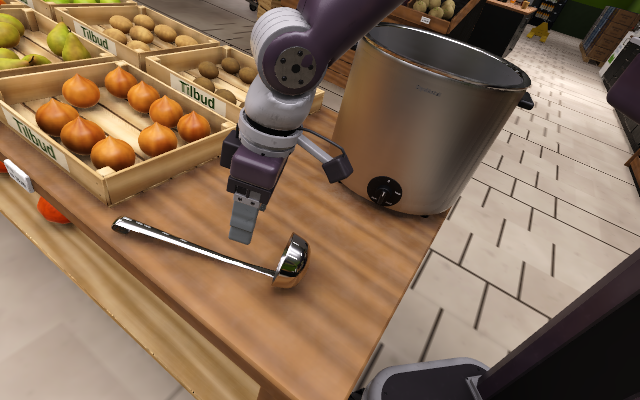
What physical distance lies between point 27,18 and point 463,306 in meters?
1.90

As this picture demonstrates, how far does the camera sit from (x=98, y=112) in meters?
0.75

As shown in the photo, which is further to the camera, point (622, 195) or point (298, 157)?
point (622, 195)

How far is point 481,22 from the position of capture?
5011 millimetres

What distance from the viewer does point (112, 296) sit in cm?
100.3

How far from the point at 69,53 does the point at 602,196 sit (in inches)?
138.41

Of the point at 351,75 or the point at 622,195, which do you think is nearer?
the point at 351,75

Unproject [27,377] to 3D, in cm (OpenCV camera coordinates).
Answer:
(-84.9, 51.5, 96.2)

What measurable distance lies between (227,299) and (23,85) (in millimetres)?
662

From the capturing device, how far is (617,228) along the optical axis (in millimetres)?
2373

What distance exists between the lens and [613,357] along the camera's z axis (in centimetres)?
63.0

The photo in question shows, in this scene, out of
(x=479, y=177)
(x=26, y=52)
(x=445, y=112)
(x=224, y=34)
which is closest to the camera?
(x=445, y=112)

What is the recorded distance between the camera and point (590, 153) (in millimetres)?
3437

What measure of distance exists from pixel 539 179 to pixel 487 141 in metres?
2.56

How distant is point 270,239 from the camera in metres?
0.58

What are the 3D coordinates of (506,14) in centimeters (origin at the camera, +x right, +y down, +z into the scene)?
(270.7, -269.2, 480.9)

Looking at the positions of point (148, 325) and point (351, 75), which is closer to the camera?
point (351, 75)

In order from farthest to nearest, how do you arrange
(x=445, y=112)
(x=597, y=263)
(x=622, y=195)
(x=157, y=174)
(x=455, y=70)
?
(x=622, y=195) → (x=597, y=263) → (x=455, y=70) → (x=157, y=174) → (x=445, y=112)

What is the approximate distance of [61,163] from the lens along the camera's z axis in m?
0.57

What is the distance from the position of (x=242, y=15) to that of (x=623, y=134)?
17.261 ft

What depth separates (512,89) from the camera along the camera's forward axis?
0.54m

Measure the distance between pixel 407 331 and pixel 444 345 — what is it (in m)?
0.16

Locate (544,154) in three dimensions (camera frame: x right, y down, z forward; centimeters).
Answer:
(212.7, -43.1, 313.9)
